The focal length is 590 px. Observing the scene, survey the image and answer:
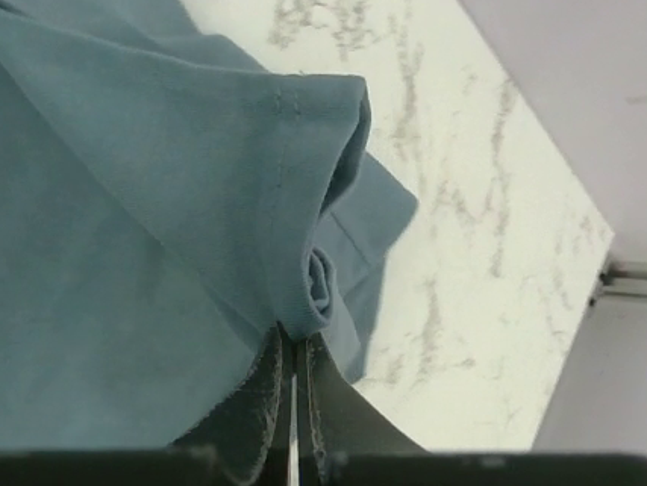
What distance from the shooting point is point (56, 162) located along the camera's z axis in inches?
9.74

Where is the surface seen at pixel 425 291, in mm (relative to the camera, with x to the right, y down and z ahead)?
(68, 33, 404)

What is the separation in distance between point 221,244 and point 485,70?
0.341 meters

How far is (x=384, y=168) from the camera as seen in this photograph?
35.6 centimetres

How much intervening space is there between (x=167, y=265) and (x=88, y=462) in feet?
0.829

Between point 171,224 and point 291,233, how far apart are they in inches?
1.63

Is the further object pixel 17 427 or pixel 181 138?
pixel 17 427

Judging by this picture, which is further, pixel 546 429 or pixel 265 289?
pixel 546 429

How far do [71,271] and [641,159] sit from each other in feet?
1.389

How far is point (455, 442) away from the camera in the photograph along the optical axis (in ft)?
1.399

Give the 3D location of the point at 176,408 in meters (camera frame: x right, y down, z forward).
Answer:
(-0.072, 0.080, 0.284)

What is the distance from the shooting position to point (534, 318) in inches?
19.04

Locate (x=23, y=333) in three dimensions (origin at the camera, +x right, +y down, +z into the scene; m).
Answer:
(-0.126, 0.038, 0.243)

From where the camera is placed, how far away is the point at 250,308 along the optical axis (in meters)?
0.155

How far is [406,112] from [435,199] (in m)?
0.062

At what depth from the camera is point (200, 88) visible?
169 mm

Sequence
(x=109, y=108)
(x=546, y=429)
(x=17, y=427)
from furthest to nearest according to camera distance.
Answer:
(x=546, y=429), (x=17, y=427), (x=109, y=108)

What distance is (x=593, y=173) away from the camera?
1.661ft

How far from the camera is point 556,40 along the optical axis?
41.2 cm

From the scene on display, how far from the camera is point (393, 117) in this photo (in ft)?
1.257

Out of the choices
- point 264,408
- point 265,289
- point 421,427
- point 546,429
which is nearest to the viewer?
point 264,408

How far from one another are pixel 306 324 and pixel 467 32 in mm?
350

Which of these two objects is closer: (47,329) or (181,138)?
(181,138)
